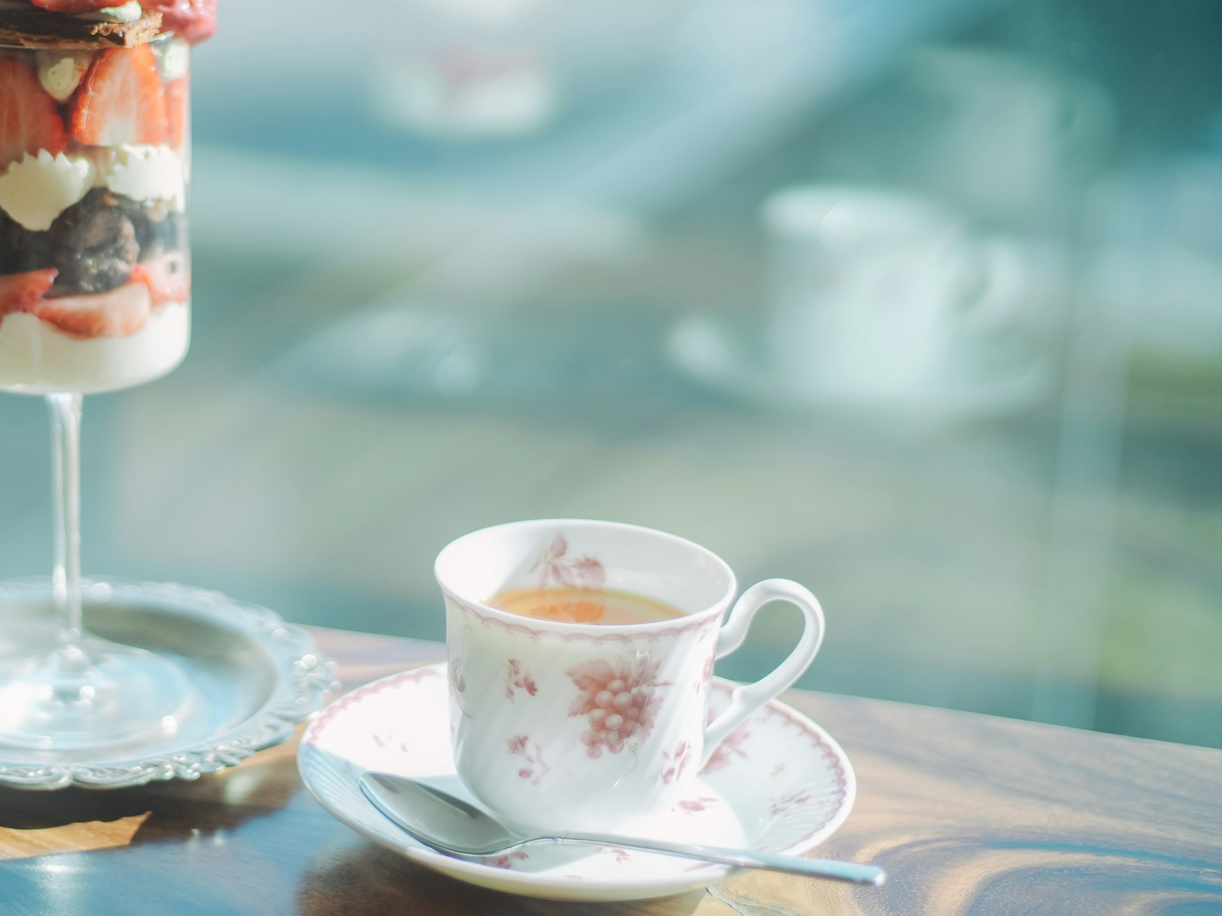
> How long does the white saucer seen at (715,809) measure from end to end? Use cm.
14.1 cm
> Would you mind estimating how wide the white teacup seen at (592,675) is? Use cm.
9.5 cm
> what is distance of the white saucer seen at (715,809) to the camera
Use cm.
62.4 cm
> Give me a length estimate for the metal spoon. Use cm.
13.1 cm
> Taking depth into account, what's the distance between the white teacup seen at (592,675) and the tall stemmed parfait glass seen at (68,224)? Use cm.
18.8 cm
